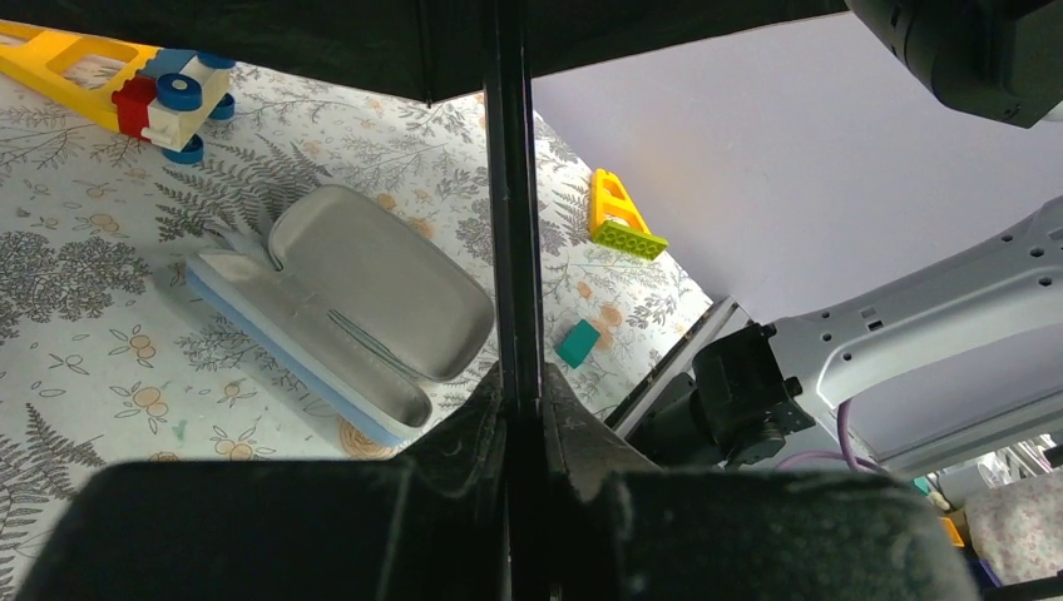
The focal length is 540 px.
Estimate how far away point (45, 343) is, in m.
0.293
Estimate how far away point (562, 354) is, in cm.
49.9
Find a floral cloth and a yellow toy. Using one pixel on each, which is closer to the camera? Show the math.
Floral cloth: pixel (138, 381), depth ≈ 30.6 cm
Yellow toy: pixel (629, 238), depth ≈ 65.3 cm
Depths: 30.6 < 65.3
Answer: floral cloth
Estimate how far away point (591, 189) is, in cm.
70.9
